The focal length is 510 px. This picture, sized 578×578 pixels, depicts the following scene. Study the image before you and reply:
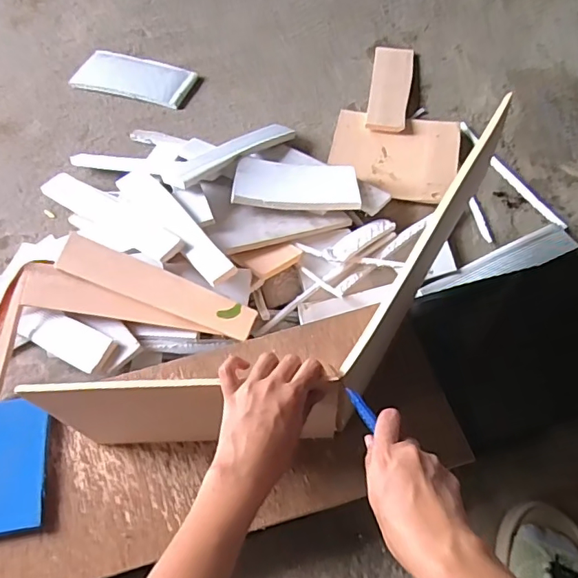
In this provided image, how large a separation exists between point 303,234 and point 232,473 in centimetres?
47.2

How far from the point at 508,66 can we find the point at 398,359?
763mm

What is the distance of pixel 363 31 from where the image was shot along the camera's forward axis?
1158 mm

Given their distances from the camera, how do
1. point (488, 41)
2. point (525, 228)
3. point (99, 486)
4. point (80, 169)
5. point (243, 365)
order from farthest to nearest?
point (488, 41)
point (80, 169)
point (525, 228)
point (99, 486)
point (243, 365)

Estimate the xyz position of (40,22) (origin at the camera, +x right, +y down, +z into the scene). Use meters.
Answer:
(-0.585, -0.629, 1.212)

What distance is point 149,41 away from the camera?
1167mm

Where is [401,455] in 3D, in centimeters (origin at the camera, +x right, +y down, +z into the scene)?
(8.4, 12.5, 38.6)

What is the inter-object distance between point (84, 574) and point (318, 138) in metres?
0.778

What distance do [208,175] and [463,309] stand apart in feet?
1.453

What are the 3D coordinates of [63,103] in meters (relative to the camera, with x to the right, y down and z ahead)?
(-0.459, -0.378, 1.047)

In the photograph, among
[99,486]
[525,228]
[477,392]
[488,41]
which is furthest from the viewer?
[488,41]

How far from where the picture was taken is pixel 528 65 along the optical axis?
3.493 feet

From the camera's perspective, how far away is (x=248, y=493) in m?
0.369

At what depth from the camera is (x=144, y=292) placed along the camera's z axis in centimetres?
71.0

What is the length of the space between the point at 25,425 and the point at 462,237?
691mm

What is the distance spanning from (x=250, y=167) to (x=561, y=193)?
1.759 feet

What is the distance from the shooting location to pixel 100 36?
1182mm

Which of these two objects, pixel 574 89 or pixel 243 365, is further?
pixel 574 89

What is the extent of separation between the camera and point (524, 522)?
0.580 meters

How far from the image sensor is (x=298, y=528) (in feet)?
2.019

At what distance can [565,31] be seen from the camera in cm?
112.2

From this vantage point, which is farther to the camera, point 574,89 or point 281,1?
point 281,1

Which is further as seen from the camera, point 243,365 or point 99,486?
point 99,486
